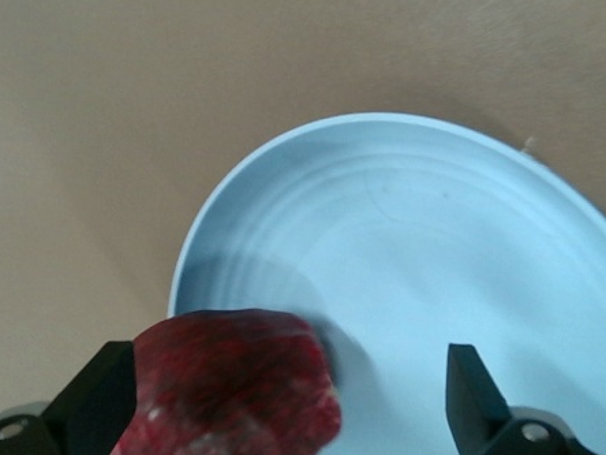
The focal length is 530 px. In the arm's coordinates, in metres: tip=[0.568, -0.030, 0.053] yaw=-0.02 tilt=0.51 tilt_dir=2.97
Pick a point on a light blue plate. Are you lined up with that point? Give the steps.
Light blue plate: at (408, 232)
Where the gripper would land: (362, 327)
Offset right in the picture ~ 0.020 m
Offset up in the picture ~ 0.038 m
Picture right, in the arm's axes = (cos(yaw), sin(yaw)) = (cos(-0.02), sin(-0.02)) = (1.000, -0.020)
Picture up, in the arm's axes = (-sin(yaw), cos(yaw)) = (0.020, 1.000)
Move = offset right * picture right + offset up * picture up = 0.020 * (1.000, -0.020) + 0.038 * (0.020, 1.000) = (0.021, 0.038) m
Target = tip + move = (0.568, -0.030) + (0.021, 0.038) = (0.589, 0.008) m
Length of the move = sqrt(0.021**2 + 0.038**2) = 0.043 m
Lined up (within 0.02 m)? 0.043 >= 0.02, so no
